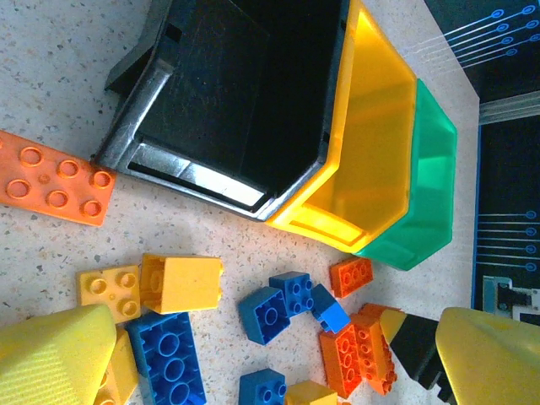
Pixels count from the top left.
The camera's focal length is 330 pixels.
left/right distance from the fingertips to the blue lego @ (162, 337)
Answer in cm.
6.5 to the left
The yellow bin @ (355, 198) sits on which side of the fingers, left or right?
right
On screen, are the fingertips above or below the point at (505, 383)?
above
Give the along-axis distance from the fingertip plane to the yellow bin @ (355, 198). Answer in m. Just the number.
0.224
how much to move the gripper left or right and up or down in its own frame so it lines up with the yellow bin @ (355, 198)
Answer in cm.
7.9 to the right, then 7.1 down
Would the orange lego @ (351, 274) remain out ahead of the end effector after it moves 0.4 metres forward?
no
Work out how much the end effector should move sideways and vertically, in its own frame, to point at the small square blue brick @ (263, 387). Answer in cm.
0.8 to the left, then 16.4 down
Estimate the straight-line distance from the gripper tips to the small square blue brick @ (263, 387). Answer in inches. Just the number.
7.3
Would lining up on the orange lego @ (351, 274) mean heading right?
yes
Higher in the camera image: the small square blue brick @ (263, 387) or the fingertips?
the fingertips
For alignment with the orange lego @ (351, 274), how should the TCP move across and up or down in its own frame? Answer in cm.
8.1 to the right, then 15.2 down
